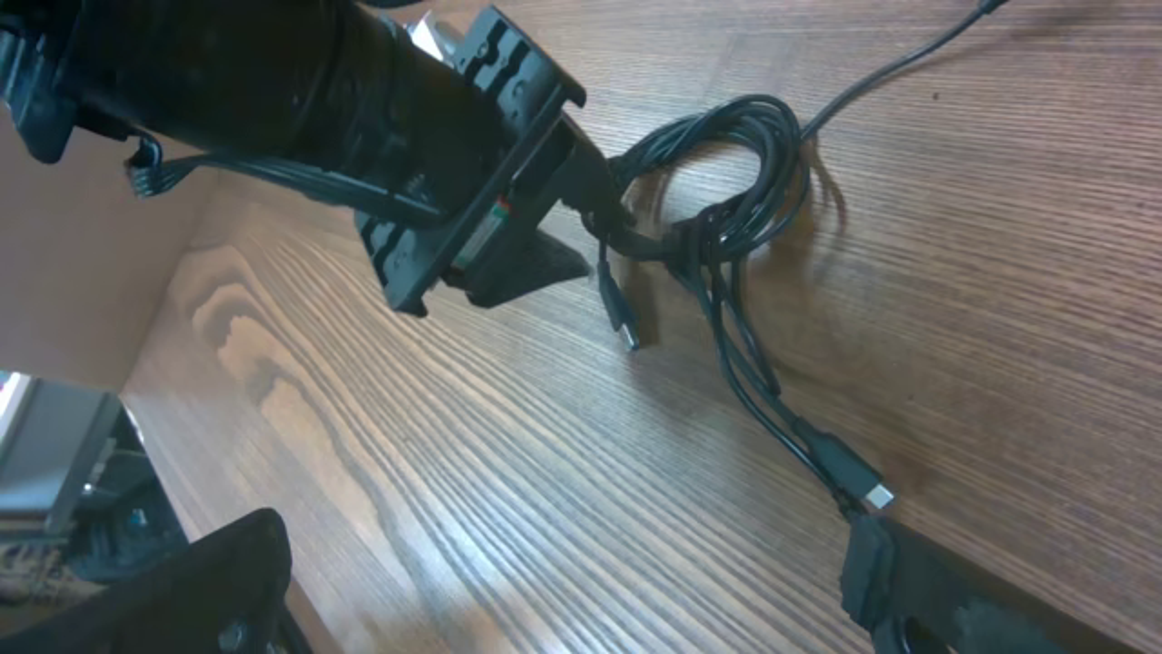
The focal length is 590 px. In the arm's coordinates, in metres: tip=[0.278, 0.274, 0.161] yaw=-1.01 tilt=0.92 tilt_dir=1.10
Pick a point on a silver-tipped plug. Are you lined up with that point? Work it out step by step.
Silver-tipped plug: pixel (872, 495)
Going straight down, the gripper lands at: (822, 534)
Offset right in the picture ≈ 0.021 m
Offset up in the picture ≈ 0.014 m
Picture right, in the arm's axes = (cos(yaw), sin(yaw)) = (cos(-1.01), sin(-1.01)) = (0.532, -0.847)
Picture up, in the arm's axes = (-sin(yaw), cos(yaw)) = (0.847, 0.532)
Move = offset right * picture right + offset up * picture up = 0.021 * (0.532, -0.847) + 0.014 * (0.847, 0.532) = (0.023, -0.010) m
Target = tip + move = (0.278, 0.274) + (0.023, -0.010) = (0.301, 0.264) m
Distance to move = sqrt(0.023^2 + (-0.010)^2) = 0.025 m
Lined up (within 0.02 m)? 0.025 >= 0.02, so no
